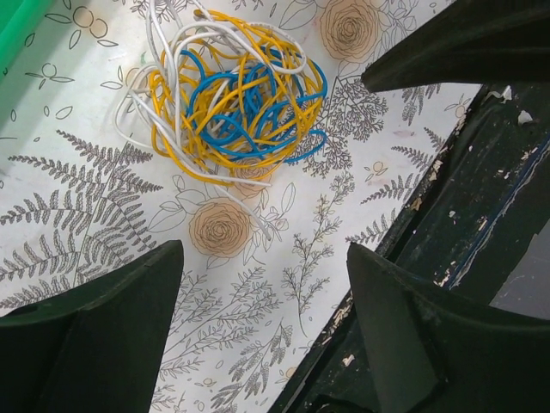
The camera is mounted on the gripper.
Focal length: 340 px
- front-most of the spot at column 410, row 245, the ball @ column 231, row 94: the ball @ column 231, row 94
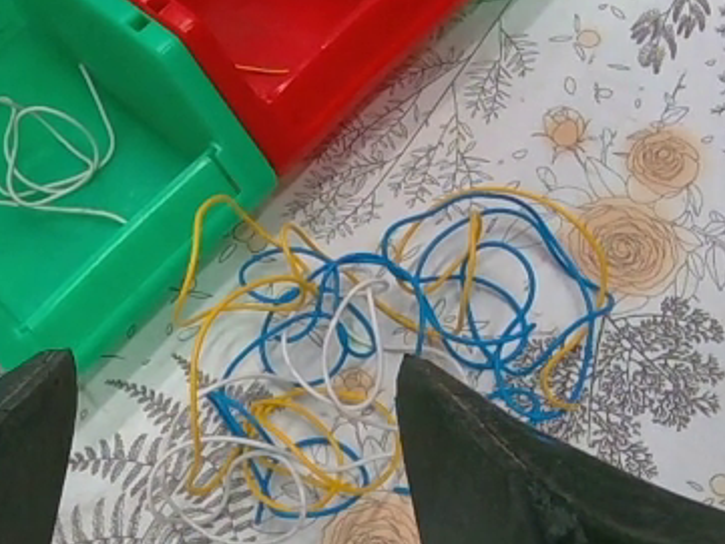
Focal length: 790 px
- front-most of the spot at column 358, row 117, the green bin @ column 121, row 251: the green bin @ column 121, row 251
